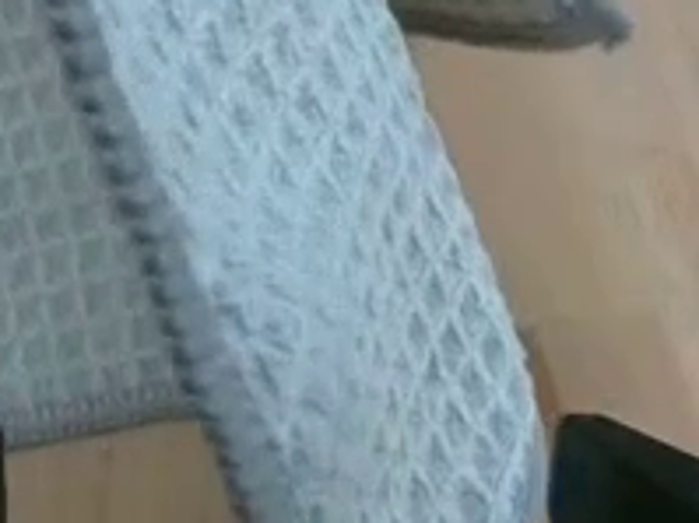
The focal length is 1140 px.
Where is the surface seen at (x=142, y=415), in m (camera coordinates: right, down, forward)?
(-0.037, 0.027, 0.199)

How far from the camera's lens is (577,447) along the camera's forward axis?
106 millimetres

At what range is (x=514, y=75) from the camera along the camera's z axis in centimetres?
25.3

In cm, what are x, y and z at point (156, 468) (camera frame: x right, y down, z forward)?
(-3.3, 3.5, 19.3)

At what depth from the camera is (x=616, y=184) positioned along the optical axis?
227 millimetres

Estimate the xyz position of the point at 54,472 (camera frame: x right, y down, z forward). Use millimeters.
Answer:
(-52, 37, 194)

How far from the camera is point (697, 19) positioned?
0.26 m

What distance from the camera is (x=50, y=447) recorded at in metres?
0.20

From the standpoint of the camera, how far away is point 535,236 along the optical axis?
22.0 centimetres

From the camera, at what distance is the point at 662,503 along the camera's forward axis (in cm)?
9.1

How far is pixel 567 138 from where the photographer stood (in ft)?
0.78

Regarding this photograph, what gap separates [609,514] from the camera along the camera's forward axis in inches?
3.90
